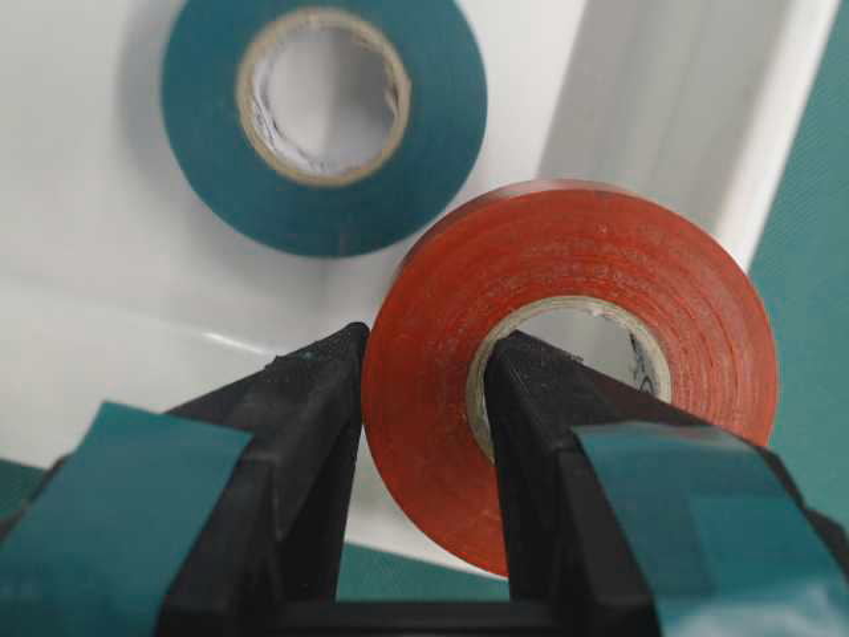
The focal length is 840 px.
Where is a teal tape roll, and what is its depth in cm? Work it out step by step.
Position in the image: (299, 218)
Edge pixels: (166, 128), (483, 128)
Size in pixels = 483 - 166 = 317 px
True size ≈ 6.9 cm
Depth = focal length · true size / size in pixels = 840 · 6.9 / 317 = 18.3 cm
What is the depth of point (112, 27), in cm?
19.6
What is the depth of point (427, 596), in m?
0.236
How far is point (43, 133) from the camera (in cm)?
20.3
